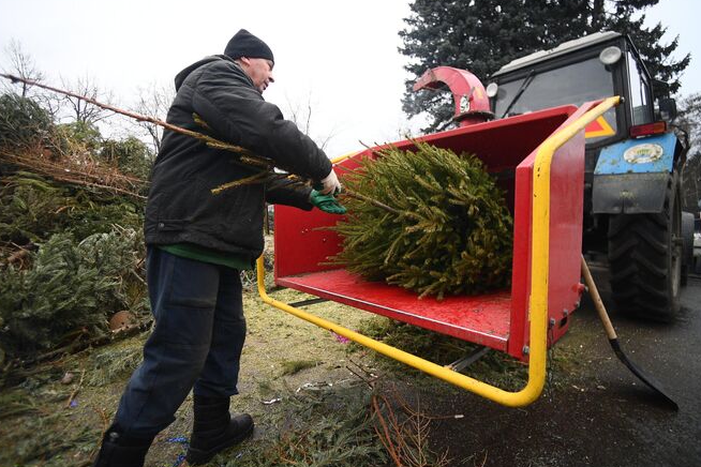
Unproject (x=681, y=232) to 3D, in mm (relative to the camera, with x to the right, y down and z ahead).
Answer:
(3759, -13, 4252)

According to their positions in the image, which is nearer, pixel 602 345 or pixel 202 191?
pixel 202 191

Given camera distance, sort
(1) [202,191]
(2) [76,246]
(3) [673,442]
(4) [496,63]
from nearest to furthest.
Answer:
1. (1) [202,191]
2. (3) [673,442]
3. (2) [76,246]
4. (4) [496,63]

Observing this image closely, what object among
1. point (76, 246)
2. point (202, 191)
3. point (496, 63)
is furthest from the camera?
point (496, 63)

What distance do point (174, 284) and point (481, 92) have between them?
3.22m

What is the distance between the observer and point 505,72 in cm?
459

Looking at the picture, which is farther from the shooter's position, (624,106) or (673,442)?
(624,106)

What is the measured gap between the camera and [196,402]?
170 centimetres

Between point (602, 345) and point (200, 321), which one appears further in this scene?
point (602, 345)

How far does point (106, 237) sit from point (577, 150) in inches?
146

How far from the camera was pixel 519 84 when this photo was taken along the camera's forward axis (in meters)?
4.44

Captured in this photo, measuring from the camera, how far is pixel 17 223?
55.3 inches

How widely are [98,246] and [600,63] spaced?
5.32 m

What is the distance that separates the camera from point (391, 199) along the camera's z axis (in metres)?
2.05

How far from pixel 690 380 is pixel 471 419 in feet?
5.34

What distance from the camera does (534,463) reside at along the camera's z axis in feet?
5.49

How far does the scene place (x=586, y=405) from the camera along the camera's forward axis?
2.16 meters

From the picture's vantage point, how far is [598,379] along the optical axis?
96.9 inches

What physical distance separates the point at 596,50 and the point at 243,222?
4253 millimetres

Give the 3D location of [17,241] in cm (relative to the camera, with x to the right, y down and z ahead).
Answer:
(-166, 4, 162)

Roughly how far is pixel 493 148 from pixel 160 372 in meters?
2.31

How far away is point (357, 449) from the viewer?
164 cm

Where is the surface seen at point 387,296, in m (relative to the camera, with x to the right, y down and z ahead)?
(0.20, 0.36, 2.01)
